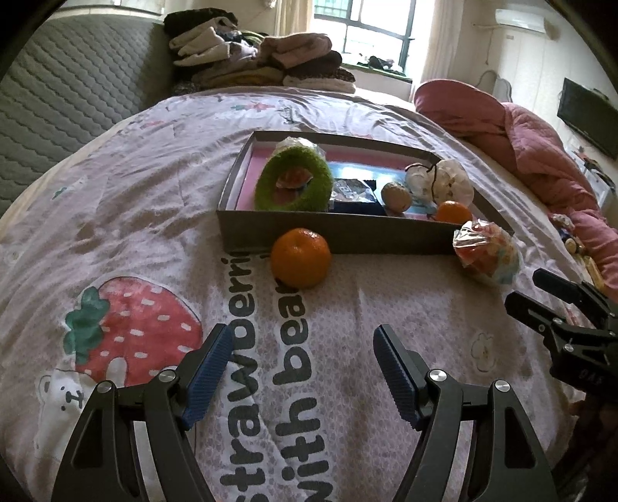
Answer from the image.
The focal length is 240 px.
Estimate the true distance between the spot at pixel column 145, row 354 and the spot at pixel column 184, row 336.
roughly 0.028 m
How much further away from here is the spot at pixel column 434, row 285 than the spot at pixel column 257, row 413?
roughly 0.065 m
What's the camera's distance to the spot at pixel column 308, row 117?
roughly 0.473 m
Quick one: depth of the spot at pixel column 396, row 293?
roughly 0.159 m
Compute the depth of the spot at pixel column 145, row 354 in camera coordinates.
roughly 0.108 m
